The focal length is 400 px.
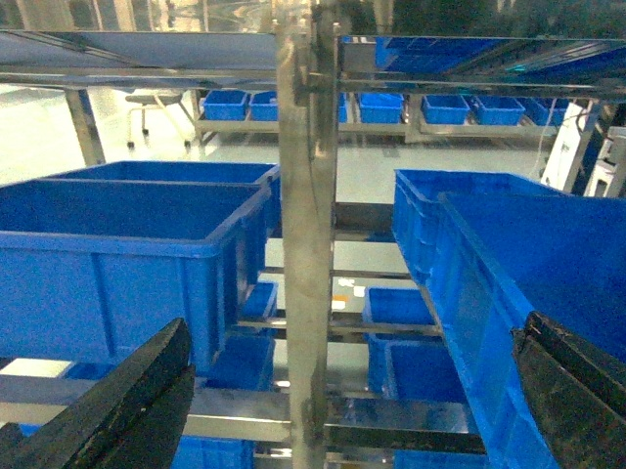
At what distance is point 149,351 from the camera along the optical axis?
90 millimetres

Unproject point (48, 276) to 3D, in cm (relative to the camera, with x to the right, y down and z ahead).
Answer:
(-31.0, 3.6, 44.6)

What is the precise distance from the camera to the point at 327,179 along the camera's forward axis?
0.921ft

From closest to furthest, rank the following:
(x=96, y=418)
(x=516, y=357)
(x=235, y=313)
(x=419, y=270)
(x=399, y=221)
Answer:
(x=96, y=418)
(x=516, y=357)
(x=235, y=313)
(x=419, y=270)
(x=399, y=221)

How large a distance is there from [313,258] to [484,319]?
0.722ft

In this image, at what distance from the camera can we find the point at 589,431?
0.077 metres

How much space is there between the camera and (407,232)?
2.761 feet

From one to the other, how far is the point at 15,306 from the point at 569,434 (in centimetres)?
56.7

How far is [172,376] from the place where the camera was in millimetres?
89

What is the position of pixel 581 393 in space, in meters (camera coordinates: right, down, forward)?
(0.052, 0.030, 0.080)

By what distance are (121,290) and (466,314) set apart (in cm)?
40.8

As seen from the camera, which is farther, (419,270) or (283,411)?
(419,270)

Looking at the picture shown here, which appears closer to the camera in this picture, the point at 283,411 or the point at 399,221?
the point at 283,411

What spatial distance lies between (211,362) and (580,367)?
46.4 centimetres

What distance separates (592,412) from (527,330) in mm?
27

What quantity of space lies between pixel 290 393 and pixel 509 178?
913 mm

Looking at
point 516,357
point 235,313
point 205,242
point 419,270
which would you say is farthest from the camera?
point 419,270

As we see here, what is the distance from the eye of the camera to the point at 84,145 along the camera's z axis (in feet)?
3.500

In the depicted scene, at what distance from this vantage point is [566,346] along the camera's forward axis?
3.43 inches

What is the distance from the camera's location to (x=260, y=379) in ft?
2.752

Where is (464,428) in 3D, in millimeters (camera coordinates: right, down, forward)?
(155, 204, 438)

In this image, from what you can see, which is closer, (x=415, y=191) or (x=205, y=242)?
(x=205, y=242)

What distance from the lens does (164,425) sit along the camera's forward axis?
84 millimetres
